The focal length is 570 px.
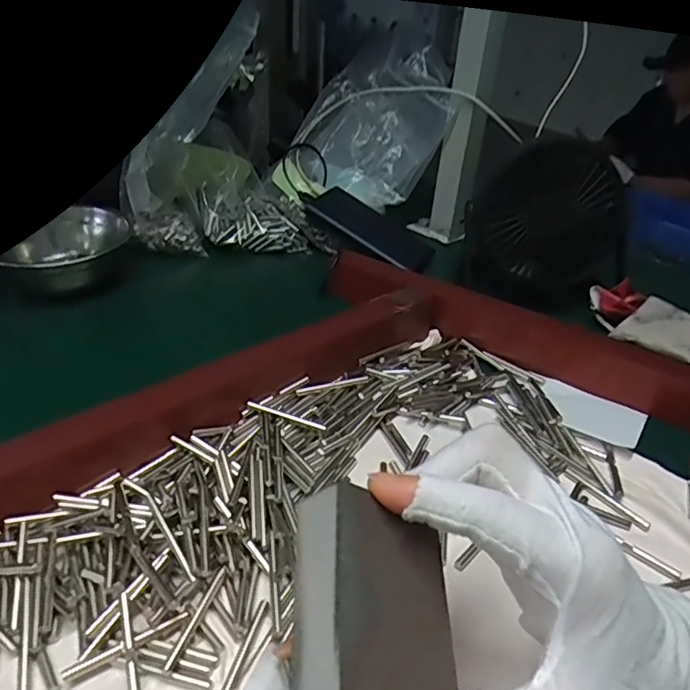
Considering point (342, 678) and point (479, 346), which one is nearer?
point (342, 678)

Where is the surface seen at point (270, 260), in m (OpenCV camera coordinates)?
(-0.077, -0.087, 0.591)

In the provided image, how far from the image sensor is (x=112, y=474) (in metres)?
0.326

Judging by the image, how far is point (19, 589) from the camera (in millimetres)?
269

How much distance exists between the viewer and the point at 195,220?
0.575 m

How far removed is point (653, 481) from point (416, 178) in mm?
399

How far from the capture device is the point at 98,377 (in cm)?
53.5

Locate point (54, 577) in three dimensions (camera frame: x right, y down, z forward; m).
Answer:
(-0.139, 0.111, 0.274)

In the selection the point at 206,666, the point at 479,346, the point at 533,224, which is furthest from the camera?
the point at 533,224

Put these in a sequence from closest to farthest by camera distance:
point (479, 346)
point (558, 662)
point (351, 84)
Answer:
point (558, 662) < point (479, 346) < point (351, 84)

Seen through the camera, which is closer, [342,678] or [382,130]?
[342,678]

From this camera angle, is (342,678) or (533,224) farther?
(533,224)

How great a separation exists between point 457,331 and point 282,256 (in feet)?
0.700

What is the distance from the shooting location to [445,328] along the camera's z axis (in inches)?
18.76

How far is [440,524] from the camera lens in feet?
0.608

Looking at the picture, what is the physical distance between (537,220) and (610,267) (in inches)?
2.94

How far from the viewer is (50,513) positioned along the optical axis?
0.299 metres

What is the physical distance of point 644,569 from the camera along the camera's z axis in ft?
0.992

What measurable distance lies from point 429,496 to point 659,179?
87.17 inches

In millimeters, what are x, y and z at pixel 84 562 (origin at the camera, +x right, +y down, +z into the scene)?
(-129, 108, 284)

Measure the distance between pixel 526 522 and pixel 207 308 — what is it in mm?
453

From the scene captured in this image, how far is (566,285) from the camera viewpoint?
1.747 ft

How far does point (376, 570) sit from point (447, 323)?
314 millimetres
